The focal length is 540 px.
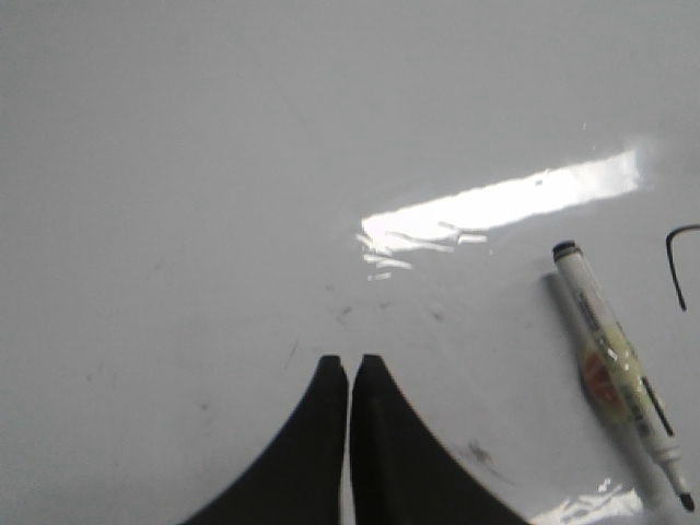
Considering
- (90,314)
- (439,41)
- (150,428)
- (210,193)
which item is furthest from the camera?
(439,41)

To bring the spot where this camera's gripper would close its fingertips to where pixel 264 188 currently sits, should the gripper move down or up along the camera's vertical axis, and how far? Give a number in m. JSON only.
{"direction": "up", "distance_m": 0.066}

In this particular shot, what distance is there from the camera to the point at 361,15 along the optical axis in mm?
413

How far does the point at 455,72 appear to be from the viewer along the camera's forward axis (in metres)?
0.38

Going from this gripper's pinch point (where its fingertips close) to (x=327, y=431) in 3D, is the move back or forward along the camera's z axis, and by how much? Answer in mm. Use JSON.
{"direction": "back", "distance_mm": 34}

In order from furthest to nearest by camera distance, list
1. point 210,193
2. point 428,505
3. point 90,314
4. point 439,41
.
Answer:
point 439,41 → point 210,193 → point 90,314 → point 428,505

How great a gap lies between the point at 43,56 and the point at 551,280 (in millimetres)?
394

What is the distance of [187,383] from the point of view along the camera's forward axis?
28.7cm

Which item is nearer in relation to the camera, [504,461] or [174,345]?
[504,461]

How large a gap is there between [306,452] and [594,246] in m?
0.28

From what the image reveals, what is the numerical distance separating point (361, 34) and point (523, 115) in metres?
0.14

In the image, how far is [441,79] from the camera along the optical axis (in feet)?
1.24

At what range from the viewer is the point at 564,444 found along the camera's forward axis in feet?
0.86

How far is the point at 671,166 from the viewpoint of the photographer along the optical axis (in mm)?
329

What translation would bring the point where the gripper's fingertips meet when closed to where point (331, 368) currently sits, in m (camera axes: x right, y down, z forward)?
(-0.004, -0.006, -0.002)

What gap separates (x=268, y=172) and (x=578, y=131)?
20.0 cm

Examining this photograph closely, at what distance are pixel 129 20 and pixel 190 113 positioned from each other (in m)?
0.11

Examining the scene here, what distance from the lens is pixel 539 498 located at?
0.25 meters

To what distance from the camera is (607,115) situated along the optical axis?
351 millimetres

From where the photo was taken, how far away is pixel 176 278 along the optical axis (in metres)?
0.32

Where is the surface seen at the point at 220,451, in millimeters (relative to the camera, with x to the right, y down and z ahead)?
(-65, 105, 271)

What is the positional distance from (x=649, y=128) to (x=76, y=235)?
14.28 inches

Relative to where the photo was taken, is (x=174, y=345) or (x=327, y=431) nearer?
(x=327, y=431)

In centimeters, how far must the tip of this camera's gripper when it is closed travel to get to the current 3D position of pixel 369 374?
1.5

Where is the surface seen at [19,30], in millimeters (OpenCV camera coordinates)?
(-260, -165, 427)

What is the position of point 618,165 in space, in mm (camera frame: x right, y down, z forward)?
(164, -46, 332)

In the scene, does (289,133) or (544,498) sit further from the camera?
(289,133)
